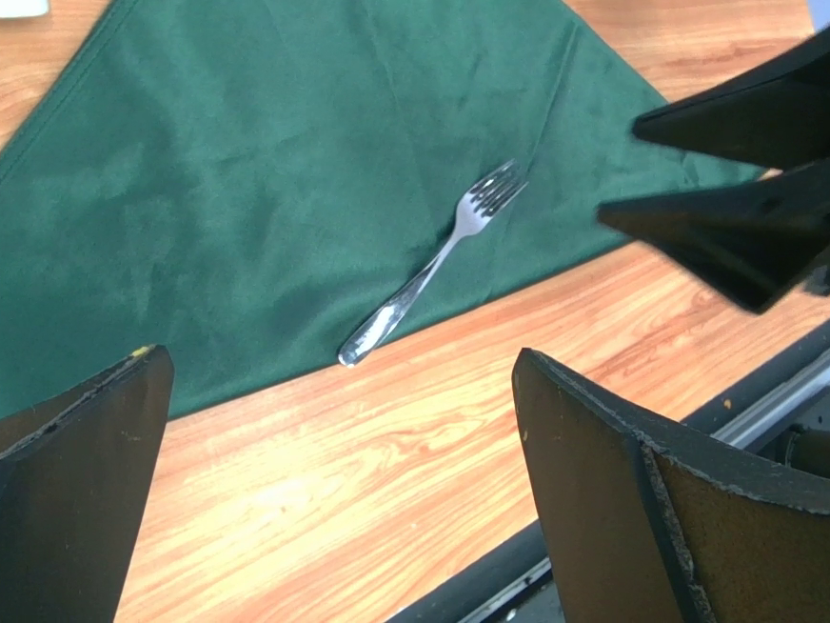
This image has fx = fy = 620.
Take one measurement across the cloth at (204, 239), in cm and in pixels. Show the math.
Real size ≈ 19.3 cm
Endpoints: (111, 4), (263, 386)
Size in the image = sqrt((263 - 111)^2 + (386 - 4)^2) = 411 px
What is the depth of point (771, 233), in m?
0.238
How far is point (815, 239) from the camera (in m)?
0.220
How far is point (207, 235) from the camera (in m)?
0.297
